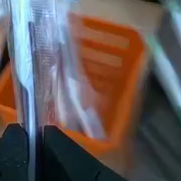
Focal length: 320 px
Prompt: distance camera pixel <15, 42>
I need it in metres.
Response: 0.114 m

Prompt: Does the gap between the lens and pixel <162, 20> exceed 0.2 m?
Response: yes

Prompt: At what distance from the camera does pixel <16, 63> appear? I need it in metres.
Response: 0.113 m

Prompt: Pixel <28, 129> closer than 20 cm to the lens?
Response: yes

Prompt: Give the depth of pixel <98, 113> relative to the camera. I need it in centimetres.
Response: 31.1 cm

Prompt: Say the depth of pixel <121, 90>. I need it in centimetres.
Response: 36.6 cm

